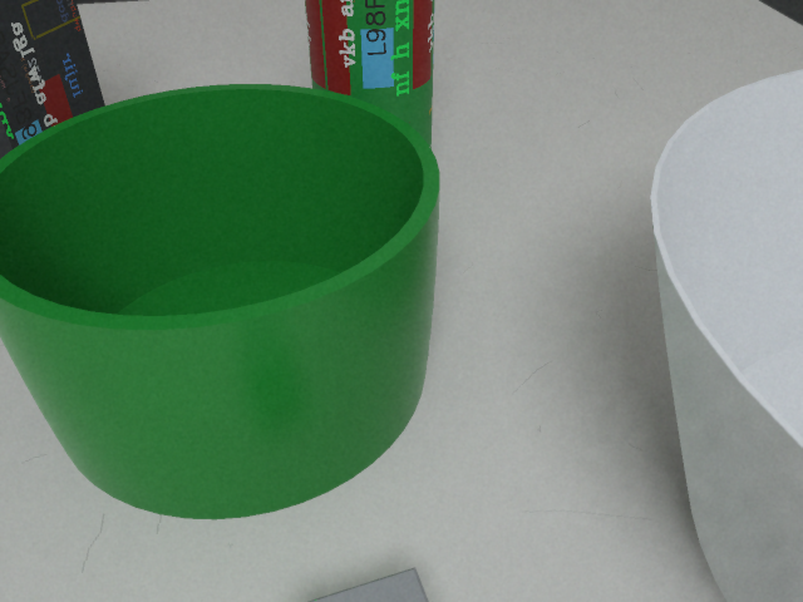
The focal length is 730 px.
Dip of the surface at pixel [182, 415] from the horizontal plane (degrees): 88
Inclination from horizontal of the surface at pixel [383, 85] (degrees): 90
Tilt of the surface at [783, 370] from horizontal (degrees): 0
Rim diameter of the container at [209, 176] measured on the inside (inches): 4.8
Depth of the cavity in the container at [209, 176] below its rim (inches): 2.9
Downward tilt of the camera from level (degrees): 39
